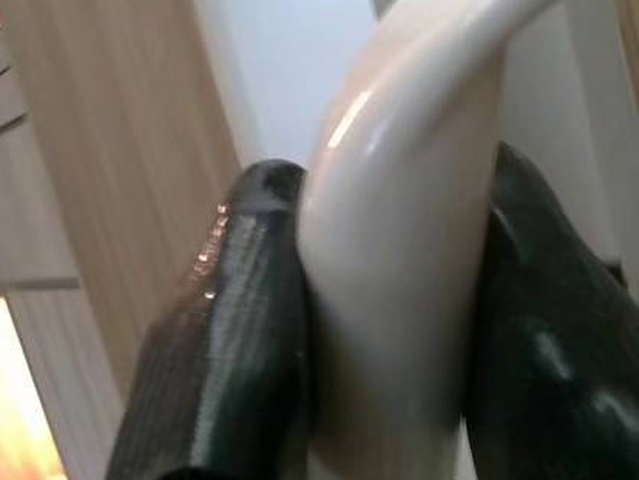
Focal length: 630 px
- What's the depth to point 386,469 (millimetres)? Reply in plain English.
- Point 386,469 has a depth from the camera of 81mm.
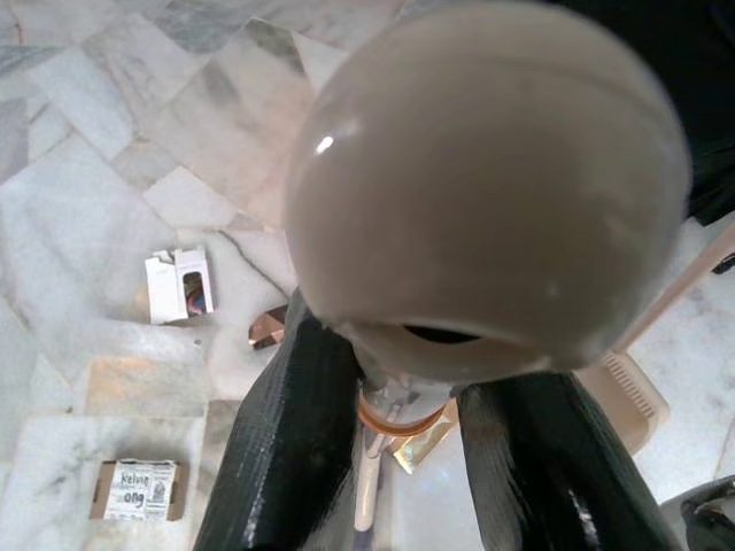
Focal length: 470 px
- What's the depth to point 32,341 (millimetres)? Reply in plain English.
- Point 32,341 has a depth from the camera of 808mm.
